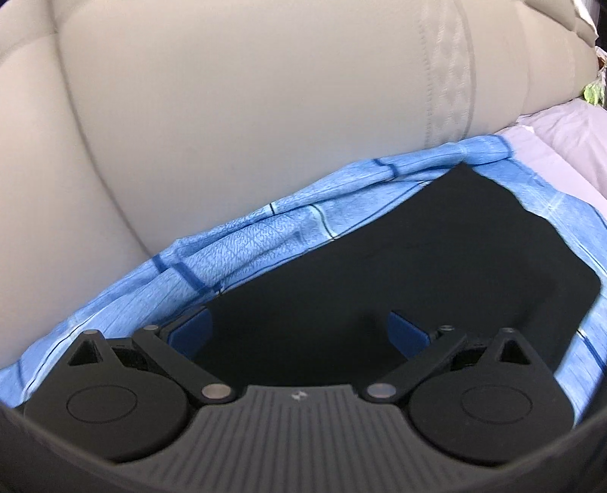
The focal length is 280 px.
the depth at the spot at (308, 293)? The spot at (308, 293) sits about 196 mm away.
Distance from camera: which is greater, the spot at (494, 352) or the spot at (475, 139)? That would be the spot at (475, 139).
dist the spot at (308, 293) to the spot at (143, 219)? Somewhere around 148 mm.
